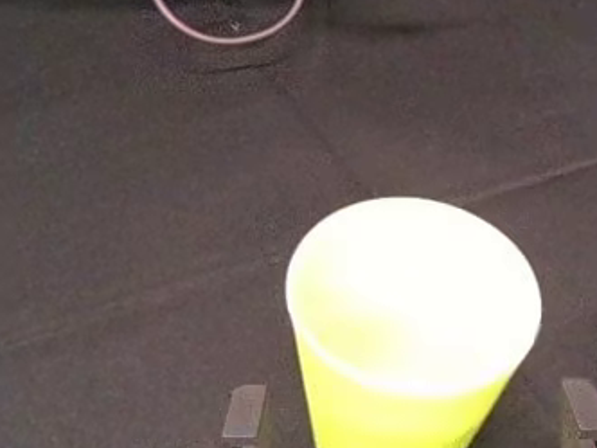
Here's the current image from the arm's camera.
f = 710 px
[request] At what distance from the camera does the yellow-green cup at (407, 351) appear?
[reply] 21.0 centimetres
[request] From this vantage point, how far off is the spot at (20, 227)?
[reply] 30.3 centimetres
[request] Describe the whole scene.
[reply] A bright yellow-green cup stands between the tips of a gripper on a dark, creased surface. Its inside looks almost white from the strong light. At the top edge, part of a curved pinkish rim can be seen.
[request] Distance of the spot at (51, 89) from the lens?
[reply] 37.4 centimetres
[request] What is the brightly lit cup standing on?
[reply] A dark cloth-like surface
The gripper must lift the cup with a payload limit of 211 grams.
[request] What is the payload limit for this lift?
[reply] The payload limit is 211 grams.
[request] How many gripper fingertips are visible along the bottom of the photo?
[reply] Two
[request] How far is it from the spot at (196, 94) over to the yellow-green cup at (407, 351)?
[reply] 21.3 centimetres
